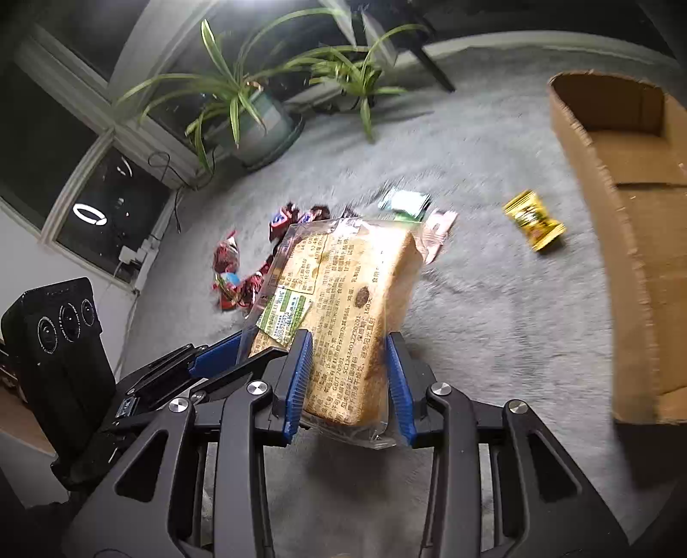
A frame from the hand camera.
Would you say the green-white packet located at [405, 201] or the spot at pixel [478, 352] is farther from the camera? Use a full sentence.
Looking at the green-white packet located at [405, 201] and the spot at pixel [478, 352], the one further back is the green-white packet located at [405, 201].
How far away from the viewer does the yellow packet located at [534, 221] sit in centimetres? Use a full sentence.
The depth of the yellow packet located at [534, 221] is 15.1 cm.
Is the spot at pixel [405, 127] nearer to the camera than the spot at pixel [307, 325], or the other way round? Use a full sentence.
From the camera's viewpoint, the closer of the spot at pixel [307, 325] and the spot at pixel [405, 127] is the spot at pixel [307, 325].
